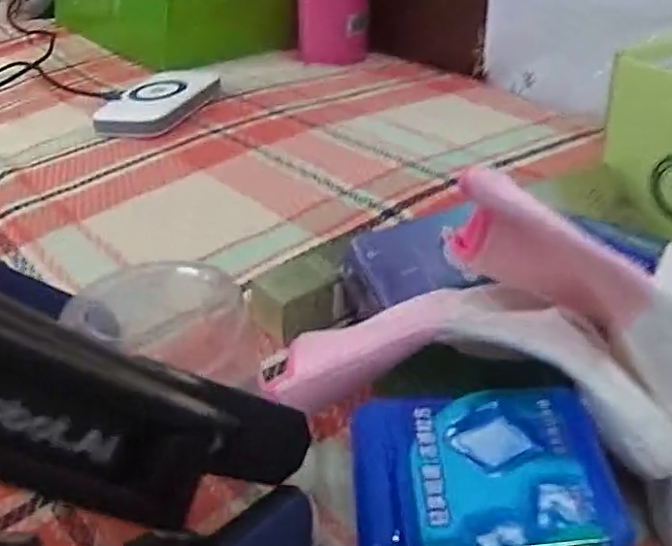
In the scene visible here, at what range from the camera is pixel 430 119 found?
18.86 inches

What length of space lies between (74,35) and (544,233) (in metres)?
0.699

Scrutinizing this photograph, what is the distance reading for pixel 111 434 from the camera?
3.99 inches

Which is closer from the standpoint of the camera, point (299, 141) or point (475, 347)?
point (475, 347)

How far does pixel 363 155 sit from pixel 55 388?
34.8cm

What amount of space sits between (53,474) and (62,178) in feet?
1.165

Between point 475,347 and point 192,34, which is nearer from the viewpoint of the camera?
point 475,347

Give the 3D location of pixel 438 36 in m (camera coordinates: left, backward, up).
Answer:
(-0.082, -0.603, 0.207)

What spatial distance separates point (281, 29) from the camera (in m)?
0.644

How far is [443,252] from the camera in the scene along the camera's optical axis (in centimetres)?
27.7

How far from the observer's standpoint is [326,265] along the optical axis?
0.956 ft

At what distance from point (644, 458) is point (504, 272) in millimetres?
64

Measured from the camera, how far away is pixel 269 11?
627 millimetres

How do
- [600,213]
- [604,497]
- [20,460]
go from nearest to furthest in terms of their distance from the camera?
[20,460], [604,497], [600,213]

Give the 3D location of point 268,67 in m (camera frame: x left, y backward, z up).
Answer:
(0.062, -0.597, 0.173)

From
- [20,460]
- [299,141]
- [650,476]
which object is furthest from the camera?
[299,141]

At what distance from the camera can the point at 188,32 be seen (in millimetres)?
587

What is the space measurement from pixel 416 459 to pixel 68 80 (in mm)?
539

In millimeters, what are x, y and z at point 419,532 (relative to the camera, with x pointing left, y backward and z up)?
(-15, -137, -52)

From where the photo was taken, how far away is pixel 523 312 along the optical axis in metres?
0.196

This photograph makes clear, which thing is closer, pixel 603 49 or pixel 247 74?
pixel 603 49

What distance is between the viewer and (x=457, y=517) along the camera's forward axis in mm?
139

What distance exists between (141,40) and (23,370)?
579mm
